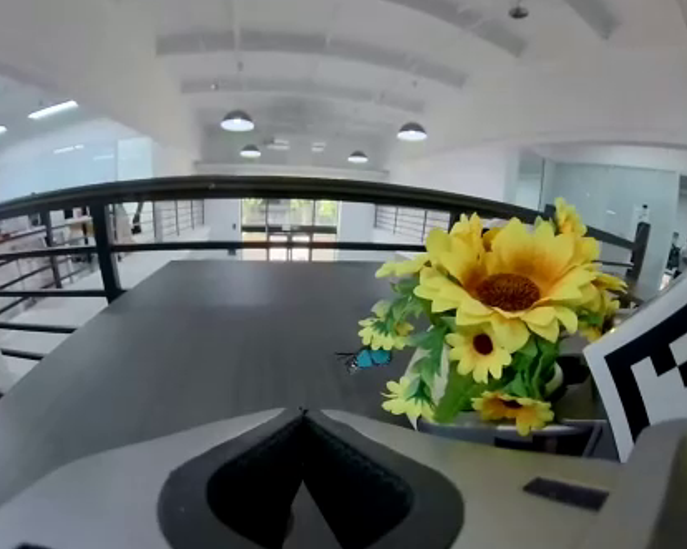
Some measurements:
Measured from the camera, the black railing located at [98, 223] is 620 mm away.
The segment joining the black railing located at [98, 223] and the spot at pixel [475, 455] has a length of 1075 mm.
Between the spot at pixel [306, 420] and the spot at pixel [199, 480], the one that lies farther from the camera is the spot at pixel [306, 420].
Looking through the camera, the spot at pixel [113, 201] is about 620 mm away.
Between the spot at pixel [199, 480] and the spot at pixel [236, 430], the distance is 31 mm.
The distance from the spot at pixel [131, 315] to the spot at pixel [306, 420] is 411 mm.
The distance between the lens and the spot at pixel [236, 430] is 78 mm.
Taking depth into account, the spot at pixel [113, 201] and the spot at pixel [218, 453] are 970 mm apart.
